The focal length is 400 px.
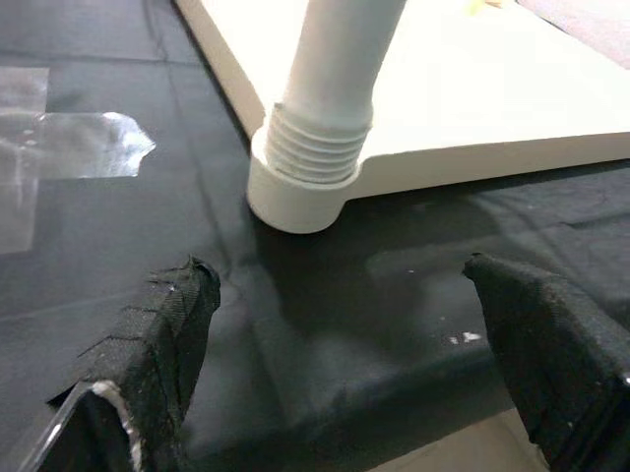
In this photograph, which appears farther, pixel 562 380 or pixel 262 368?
pixel 262 368

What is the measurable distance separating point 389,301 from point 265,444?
3.30 inches

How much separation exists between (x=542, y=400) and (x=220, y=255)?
0.138 metres

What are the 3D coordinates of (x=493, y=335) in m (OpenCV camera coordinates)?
(0.041, 0.023, 0.092)

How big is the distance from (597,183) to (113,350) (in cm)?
36.7

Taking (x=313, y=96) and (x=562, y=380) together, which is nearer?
(x=562, y=380)

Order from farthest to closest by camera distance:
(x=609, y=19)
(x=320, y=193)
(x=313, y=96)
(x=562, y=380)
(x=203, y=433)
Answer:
(x=609, y=19) > (x=320, y=193) > (x=313, y=96) > (x=203, y=433) > (x=562, y=380)

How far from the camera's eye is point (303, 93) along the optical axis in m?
0.154

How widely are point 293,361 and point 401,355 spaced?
0.048m

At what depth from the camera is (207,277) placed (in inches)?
3.72

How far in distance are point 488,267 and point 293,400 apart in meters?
0.089

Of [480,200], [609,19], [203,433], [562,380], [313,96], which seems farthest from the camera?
[609,19]

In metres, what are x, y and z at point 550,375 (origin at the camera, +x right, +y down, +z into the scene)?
(0.042, 0.025, 0.072)

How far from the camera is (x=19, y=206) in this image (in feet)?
0.551

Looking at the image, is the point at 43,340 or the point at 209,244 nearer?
the point at 43,340

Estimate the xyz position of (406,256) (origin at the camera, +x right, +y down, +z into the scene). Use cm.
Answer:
(4.7, 1.0, 21.1)

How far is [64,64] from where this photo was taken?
0.791 ft

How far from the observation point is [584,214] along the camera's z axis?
0.933 feet

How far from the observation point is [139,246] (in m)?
0.172

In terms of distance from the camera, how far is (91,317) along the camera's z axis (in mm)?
146

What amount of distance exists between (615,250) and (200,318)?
0.945 feet

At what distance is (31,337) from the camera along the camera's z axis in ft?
0.445

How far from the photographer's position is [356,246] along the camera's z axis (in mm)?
207
